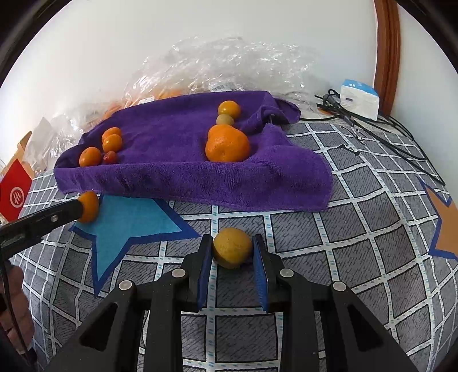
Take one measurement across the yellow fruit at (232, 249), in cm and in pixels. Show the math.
True size ≈ 2.7 cm
Opposite edges: (232, 227), (232, 269)
Apparent size = 269 − 227 = 42 px
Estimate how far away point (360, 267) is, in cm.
9.6
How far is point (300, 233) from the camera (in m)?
0.126
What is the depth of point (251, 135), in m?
0.198
